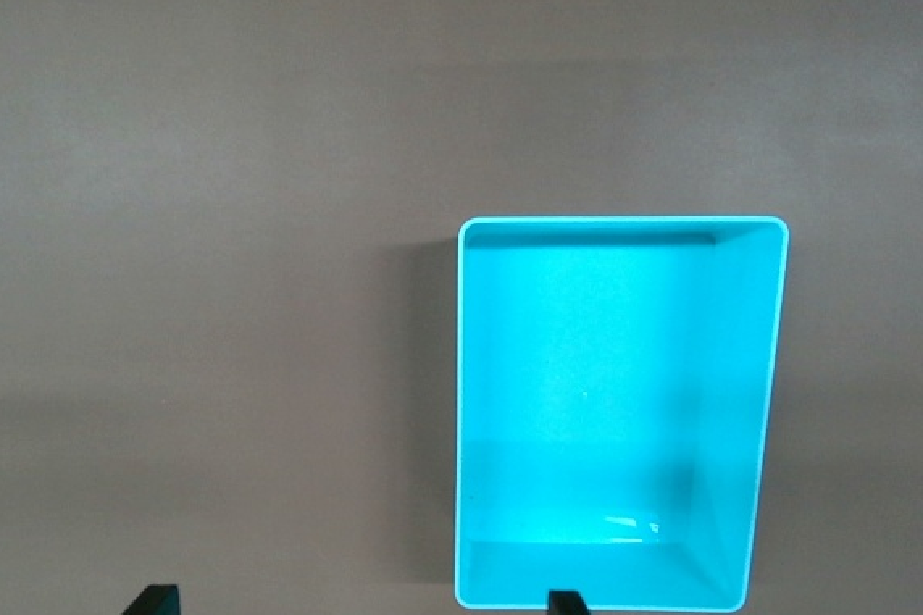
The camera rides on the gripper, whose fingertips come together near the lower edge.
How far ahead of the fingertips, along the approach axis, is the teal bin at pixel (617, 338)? 15.3 inches
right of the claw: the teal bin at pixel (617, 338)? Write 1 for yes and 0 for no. 1
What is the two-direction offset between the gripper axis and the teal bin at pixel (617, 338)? right: 7.7 inches / up: 1.8 inches
